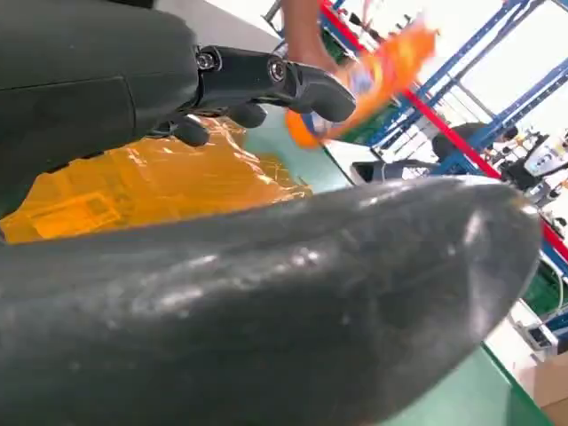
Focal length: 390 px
I want to know how far the spot at (46, 195) is from the spot at (216, 203). [centimetres] No need to be exact. Just the number.
Answer: 20
Which of the two, the spot at (216, 203) or the spot at (62, 199), is further from the camera?
Answer: spot at (216, 203)
What's the camera depth reading for the spot at (288, 185), in centimetres? No need to be exact. Just the number.
Answer: 63
I'd like to know the distance between the spot at (62, 199) and the spot at (288, 185). [centimetres] No need to be exact. Just the number.
Answer: 37
How much distance separates the camera from the spot at (46, 195), in centimetres? No need to be exact. Just the number.
Answer: 31
